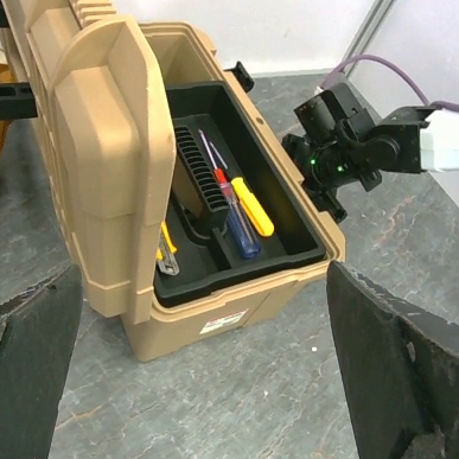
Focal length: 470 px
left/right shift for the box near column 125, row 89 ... 39 mm to the left
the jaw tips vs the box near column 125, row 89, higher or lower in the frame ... lower
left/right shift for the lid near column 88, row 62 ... 59 mm to the left
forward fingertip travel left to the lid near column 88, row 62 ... 130 mm
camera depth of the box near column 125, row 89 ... 225 mm
